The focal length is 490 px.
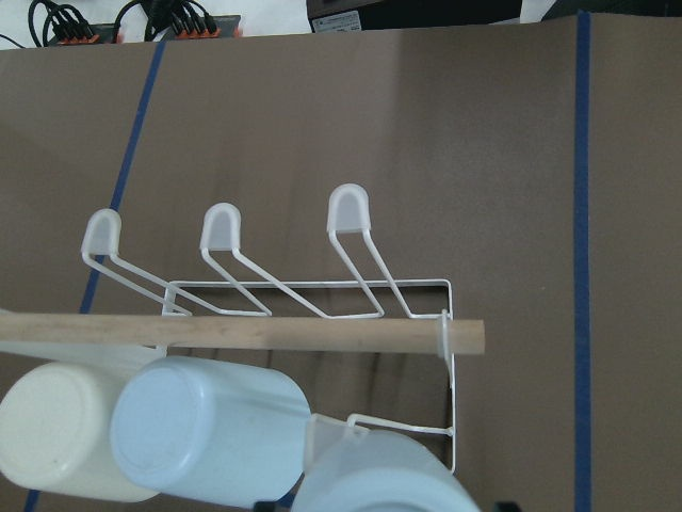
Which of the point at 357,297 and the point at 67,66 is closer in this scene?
the point at 357,297

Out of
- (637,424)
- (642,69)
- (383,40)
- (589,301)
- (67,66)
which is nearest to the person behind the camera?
(637,424)

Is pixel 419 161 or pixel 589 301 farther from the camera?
pixel 419 161

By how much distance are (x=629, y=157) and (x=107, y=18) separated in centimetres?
67.1

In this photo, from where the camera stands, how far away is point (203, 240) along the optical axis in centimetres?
24.6

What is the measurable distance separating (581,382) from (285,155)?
29.2 cm

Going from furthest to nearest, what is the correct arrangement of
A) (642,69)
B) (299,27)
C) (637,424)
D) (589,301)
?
(299,27) → (642,69) → (589,301) → (637,424)

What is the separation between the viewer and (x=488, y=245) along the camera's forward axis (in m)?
0.37

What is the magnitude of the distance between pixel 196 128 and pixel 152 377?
0.30 metres

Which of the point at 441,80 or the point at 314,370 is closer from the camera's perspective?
the point at 314,370

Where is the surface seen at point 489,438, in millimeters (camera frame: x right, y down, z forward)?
(99, 124, 332)

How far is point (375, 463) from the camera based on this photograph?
0.478 feet

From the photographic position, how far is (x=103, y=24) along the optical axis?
655 millimetres

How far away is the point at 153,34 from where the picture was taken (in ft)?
1.92

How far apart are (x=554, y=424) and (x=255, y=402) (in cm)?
20.7

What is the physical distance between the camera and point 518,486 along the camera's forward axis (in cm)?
32.0

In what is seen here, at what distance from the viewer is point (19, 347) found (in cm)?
24.1

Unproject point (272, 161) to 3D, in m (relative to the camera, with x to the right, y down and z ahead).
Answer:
(-0.062, -0.082, 0.435)

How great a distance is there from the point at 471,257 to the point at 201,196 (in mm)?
238

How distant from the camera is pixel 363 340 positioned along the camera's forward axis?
19.5 centimetres

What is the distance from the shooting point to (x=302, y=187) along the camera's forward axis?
0.42 meters

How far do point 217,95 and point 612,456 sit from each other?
0.43m

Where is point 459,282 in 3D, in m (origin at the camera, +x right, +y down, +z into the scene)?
(0.088, 0.021, 0.368)
